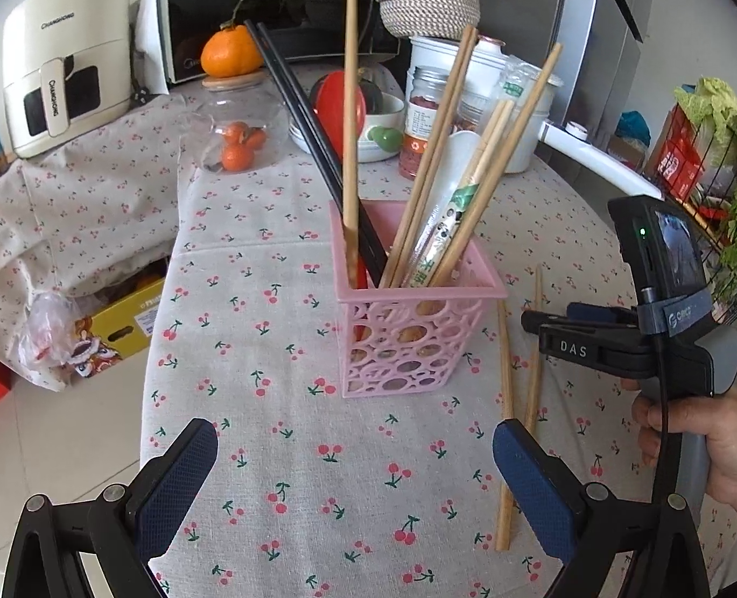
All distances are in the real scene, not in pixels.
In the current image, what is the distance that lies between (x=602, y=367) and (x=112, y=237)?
629mm

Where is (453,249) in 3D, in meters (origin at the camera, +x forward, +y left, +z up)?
(0.167, -0.044, 0.026)

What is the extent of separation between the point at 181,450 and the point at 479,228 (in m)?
0.351

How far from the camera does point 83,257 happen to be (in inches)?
14.78

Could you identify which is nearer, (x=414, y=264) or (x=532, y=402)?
(x=414, y=264)

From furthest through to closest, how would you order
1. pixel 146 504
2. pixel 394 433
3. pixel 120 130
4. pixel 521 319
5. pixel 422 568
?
pixel 120 130
pixel 521 319
pixel 394 433
pixel 422 568
pixel 146 504

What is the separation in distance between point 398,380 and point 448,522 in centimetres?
9.4

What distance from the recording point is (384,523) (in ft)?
0.502

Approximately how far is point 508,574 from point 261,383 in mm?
202

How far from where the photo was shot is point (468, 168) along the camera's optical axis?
156mm

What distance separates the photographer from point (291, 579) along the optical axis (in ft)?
0.409

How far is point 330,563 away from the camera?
0.440 ft

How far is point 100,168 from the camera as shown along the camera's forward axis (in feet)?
1.173

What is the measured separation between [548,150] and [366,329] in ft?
2.275

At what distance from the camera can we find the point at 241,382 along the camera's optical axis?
20.4 centimetres

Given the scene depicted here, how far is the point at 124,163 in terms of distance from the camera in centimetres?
38.9

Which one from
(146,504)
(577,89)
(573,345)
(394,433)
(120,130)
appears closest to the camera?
(146,504)

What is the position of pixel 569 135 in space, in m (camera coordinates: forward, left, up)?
(0.367, -0.286, 0.240)

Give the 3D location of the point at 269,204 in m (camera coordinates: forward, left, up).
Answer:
(0.335, 0.105, 0.103)

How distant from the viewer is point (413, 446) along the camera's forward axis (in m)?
0.188

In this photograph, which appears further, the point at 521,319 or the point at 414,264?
the point at 521,319

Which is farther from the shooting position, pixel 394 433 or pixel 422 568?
pixel 394 433

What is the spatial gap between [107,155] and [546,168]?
748 millimetres
